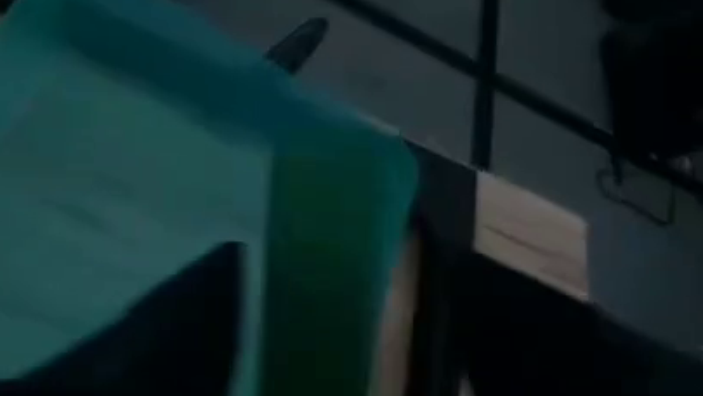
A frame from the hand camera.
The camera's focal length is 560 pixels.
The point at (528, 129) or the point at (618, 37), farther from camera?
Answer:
the point at (618, 37)
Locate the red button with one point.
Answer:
I can't answer that: there isn't a red button in the photo.
